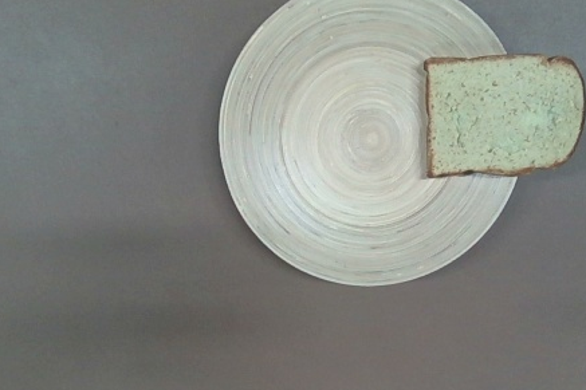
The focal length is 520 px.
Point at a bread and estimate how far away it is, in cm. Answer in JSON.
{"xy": [506, 114], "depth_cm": 48.7}
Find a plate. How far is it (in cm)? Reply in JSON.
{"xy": [323, 121], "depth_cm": 54.1}
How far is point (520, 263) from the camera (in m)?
0.58
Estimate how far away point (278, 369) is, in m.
0.61
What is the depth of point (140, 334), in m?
0.61
